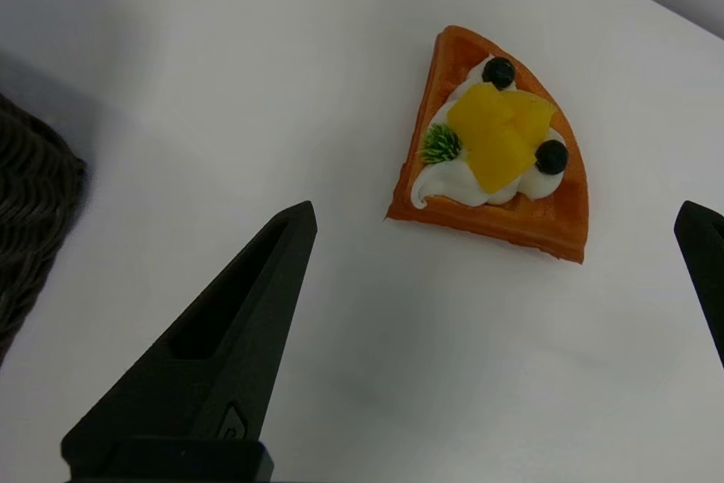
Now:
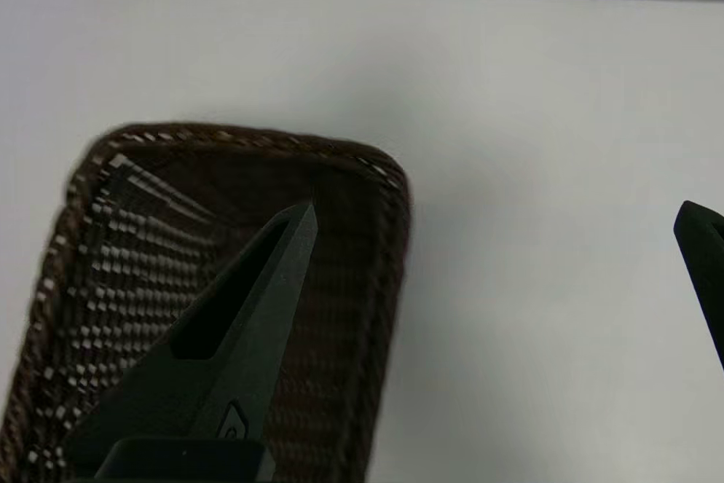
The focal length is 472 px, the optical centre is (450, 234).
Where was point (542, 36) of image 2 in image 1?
out of view
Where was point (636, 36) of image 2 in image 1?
[541, 19]
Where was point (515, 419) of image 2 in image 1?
hidden
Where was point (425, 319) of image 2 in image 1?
[111, 264]
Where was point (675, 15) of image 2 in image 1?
[596, 15]
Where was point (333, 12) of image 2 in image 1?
out of view
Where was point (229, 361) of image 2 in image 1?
on the gripper
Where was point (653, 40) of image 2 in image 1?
[558, 32]
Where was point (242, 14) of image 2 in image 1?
out of view
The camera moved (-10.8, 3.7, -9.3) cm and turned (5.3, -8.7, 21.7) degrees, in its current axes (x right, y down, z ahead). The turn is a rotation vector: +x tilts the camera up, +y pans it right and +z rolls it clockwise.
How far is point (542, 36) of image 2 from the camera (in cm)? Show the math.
In image 1: out of view, so can't triangulate
Estimated depth ≈ 42.6 cm
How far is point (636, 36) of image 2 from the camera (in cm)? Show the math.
In image 1: (541, 19)
Lens distortion: small
With the camera's turn undone = (541, 19) rotated by (-5.3, 8.7, -21.7) degrees = (533, 33)
Shift in x = 533 - 636 = -103 px
Pixels from centre = 533 - 450 = 83 px
Depth = (focal length · move right - pixels from centre · move ahead) / shift = (472 · (-10.8) - 83 · (-9.3)) / (-103) = (-5097.6 - (-771.9)) / (-103) = -4325.7 / (-103) = 42.0 cm
